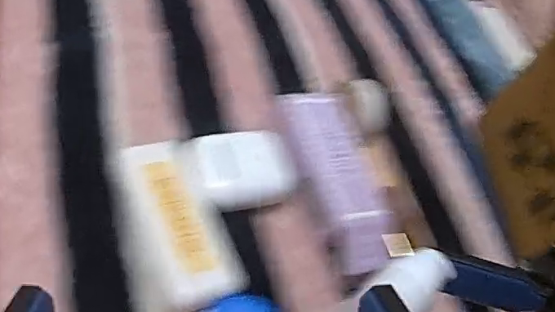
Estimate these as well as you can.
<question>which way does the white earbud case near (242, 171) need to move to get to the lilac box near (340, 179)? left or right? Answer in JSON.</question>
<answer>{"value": "right"}</answer>
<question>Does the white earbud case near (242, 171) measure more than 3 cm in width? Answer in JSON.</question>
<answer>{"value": true}</answer>
